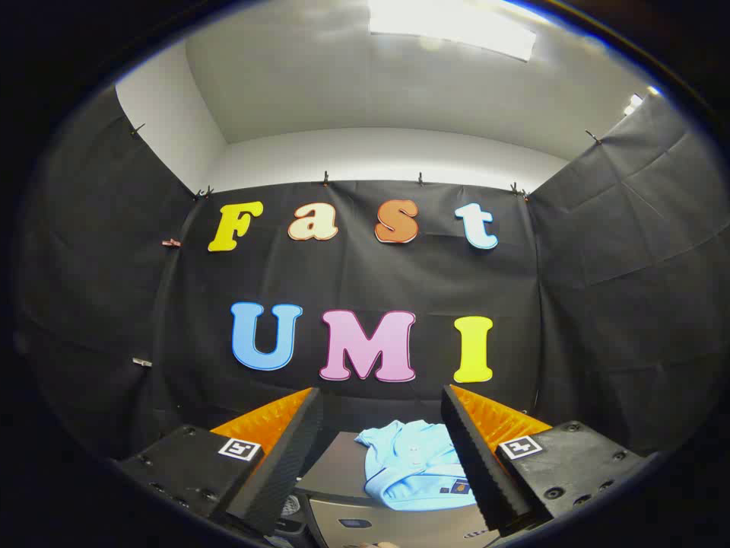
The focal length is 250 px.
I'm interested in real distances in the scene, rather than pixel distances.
the spot at (436, 116) / the spot at (460, 384) distance: 2223mm
distance between the spot at (271, 448) and the spot at (289, 276): 987mm
the spot at (563, 303) camera depth: 771mm
the spot at (460, 384) range from camera: 774mm
